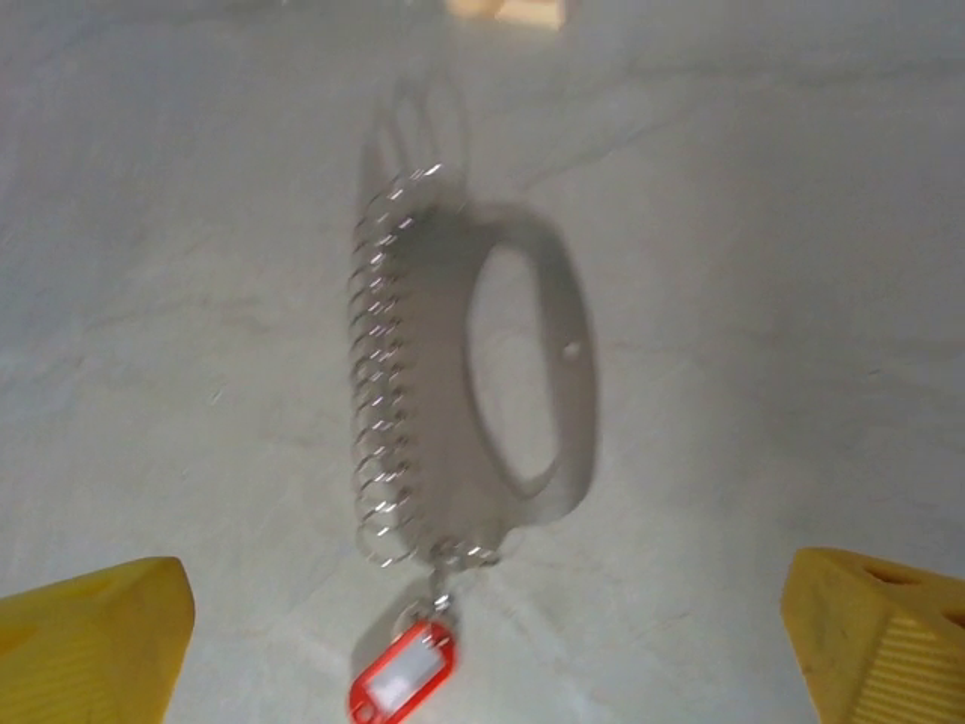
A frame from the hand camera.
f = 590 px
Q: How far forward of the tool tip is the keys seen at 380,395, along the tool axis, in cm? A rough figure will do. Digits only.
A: 15
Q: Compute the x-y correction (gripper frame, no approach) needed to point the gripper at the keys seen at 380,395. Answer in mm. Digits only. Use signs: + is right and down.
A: [-42, 49]
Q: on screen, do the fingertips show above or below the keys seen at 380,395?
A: below
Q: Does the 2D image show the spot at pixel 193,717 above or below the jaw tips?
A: below
